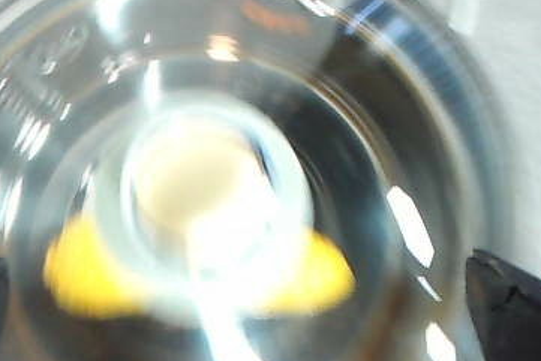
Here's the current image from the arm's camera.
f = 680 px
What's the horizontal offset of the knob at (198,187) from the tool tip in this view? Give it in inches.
0.5 inches left

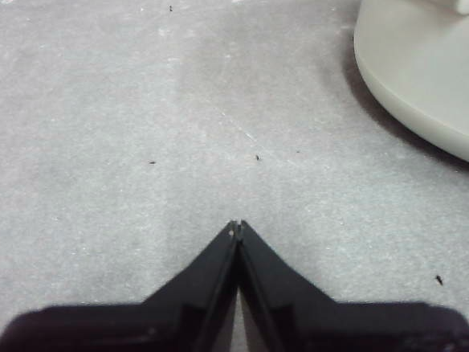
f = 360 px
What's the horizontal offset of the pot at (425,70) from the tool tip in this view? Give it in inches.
4.1 inches right

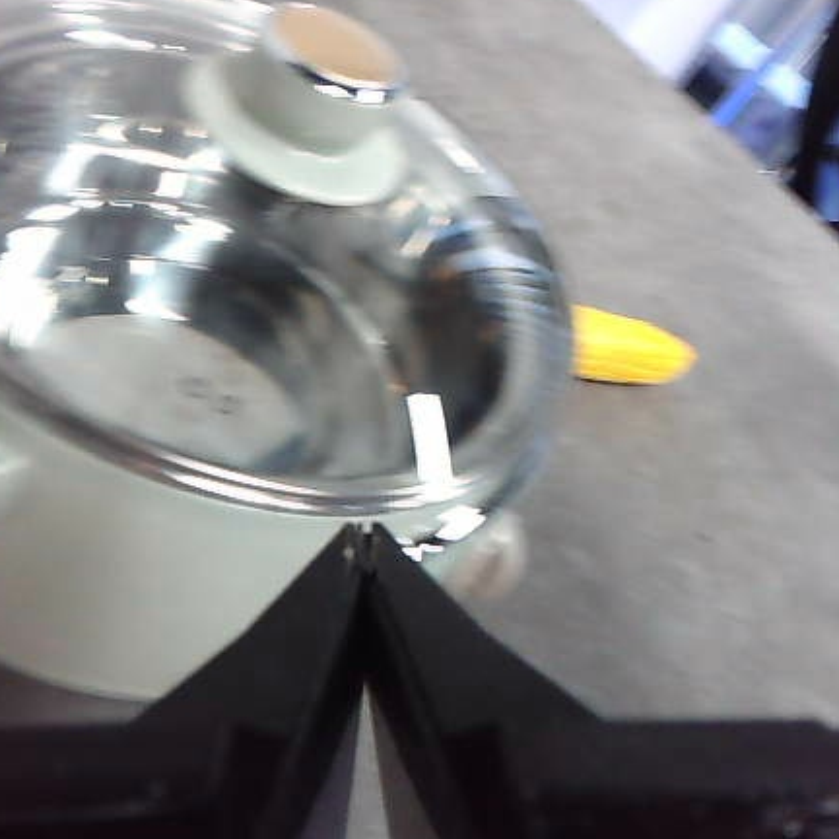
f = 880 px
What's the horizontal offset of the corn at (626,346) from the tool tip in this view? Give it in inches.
6.3 inches right

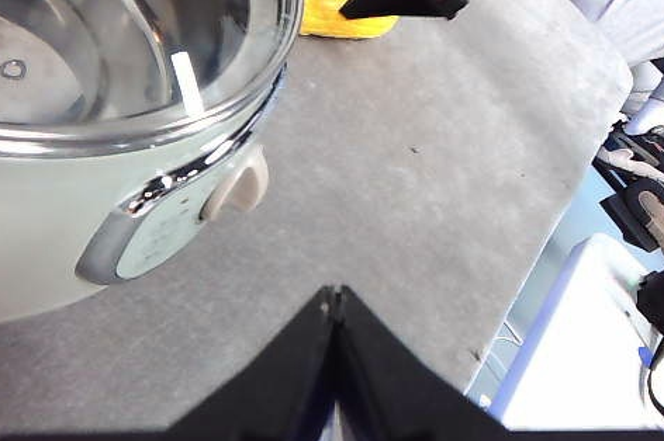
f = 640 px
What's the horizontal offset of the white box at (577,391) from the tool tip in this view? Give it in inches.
6.5 inches right

